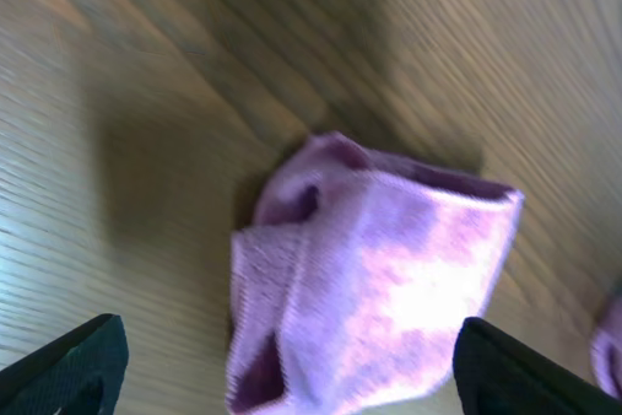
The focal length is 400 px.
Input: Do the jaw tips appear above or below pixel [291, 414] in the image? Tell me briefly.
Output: In the image, the jaw tips are above pixel [291, 414].
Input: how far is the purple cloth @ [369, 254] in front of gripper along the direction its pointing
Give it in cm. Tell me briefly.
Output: That'd be 7.2cm.
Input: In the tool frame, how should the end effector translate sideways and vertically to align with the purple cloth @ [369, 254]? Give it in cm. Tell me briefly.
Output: Shift 3.6cm right and 2.6cm down.
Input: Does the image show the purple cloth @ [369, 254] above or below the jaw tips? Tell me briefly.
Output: In the image, the purple cloth @ [369, 254] is above the jaw tips.
